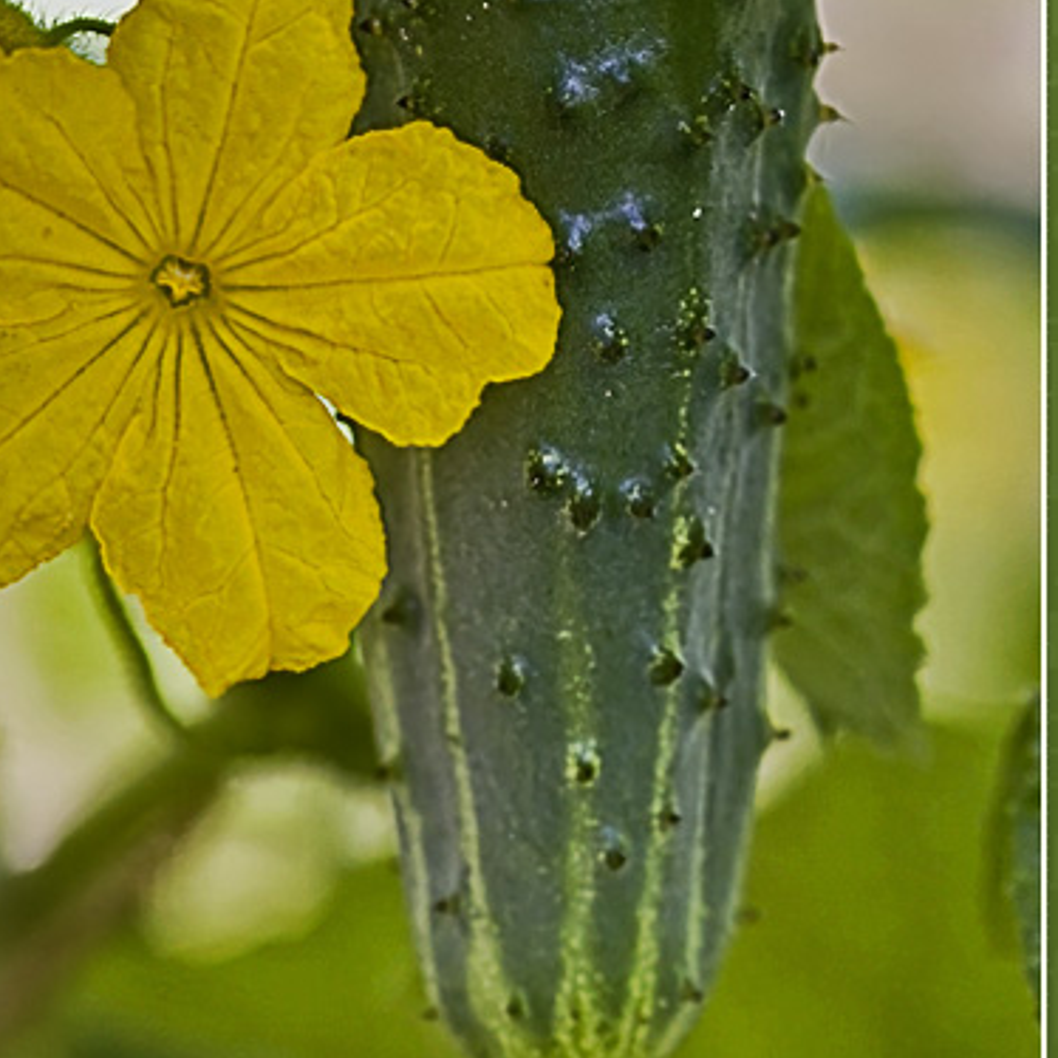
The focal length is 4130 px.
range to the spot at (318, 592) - 28.1 centimeters.
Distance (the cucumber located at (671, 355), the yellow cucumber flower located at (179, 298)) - 3.6 centimeters.
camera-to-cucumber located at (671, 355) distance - 29.2 centimeters.
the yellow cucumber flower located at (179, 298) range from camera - 28.5 centimeters.
